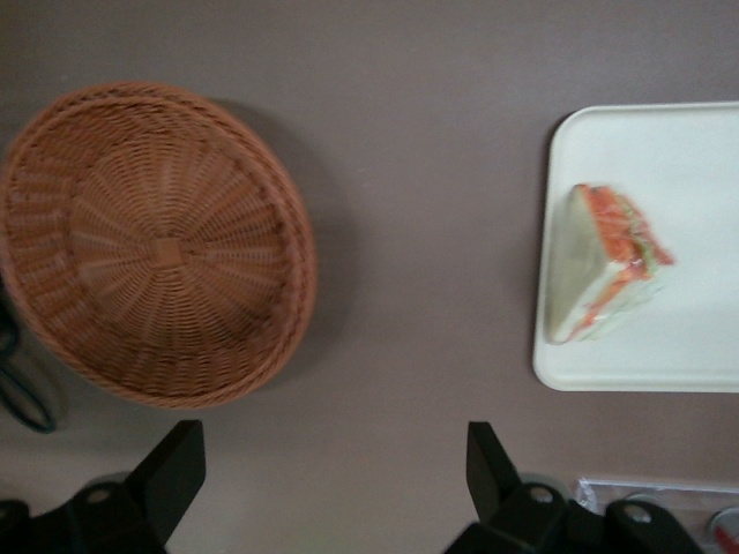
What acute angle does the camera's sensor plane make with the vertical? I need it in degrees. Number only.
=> 73
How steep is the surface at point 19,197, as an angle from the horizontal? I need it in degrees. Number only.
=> 53
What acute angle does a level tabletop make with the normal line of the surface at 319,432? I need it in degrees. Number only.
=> 90
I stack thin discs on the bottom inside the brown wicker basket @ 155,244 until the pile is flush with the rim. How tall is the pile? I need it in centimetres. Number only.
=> 4.6
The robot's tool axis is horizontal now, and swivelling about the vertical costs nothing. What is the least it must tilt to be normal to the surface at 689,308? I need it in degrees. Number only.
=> 90
